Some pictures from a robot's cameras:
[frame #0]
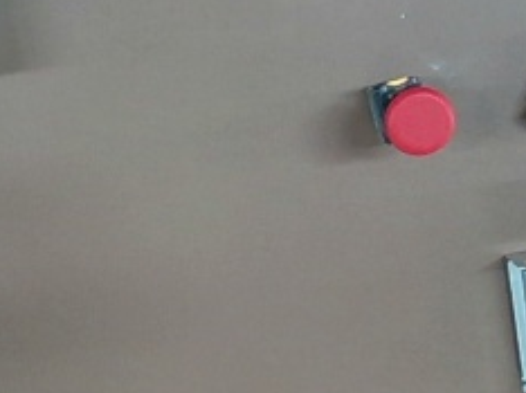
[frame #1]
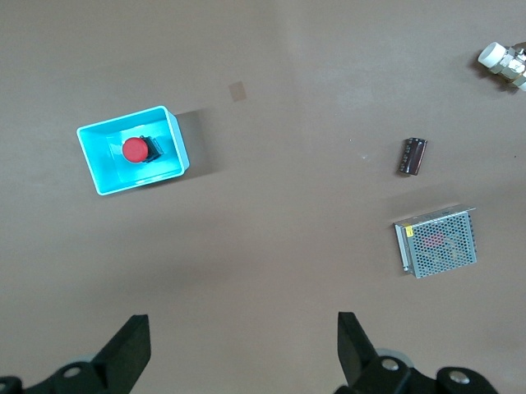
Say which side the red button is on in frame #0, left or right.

right

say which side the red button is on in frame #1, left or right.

left

